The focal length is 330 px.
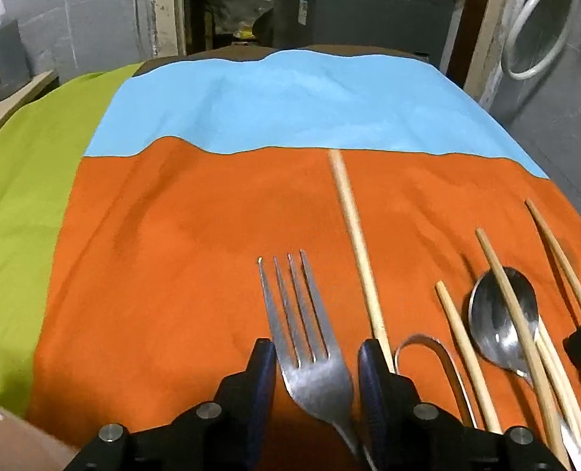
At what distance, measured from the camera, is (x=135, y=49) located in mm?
486

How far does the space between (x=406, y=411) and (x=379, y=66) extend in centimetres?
31.3

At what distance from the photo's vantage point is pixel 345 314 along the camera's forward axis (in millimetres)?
126

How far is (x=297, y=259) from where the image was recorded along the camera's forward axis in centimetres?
14.3

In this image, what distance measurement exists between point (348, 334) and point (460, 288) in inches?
2.36

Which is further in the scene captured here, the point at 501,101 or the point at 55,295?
the point at 501,101

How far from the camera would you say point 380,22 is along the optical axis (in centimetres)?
83.7

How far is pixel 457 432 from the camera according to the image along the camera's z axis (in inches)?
2.41

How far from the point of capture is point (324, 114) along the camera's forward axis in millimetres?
225

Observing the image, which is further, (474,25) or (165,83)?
(474,25)

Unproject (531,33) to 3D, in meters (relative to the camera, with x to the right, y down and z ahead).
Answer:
(0.551, -0.504, 0.508)

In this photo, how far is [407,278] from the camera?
0.14m

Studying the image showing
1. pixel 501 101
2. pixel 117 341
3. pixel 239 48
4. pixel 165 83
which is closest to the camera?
pixel 117 341

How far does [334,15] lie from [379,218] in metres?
0.91

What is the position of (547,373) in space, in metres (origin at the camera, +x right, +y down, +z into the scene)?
(0.117, 0.061, 0.106)

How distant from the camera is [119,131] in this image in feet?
0.65

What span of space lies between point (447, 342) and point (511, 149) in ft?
0.65

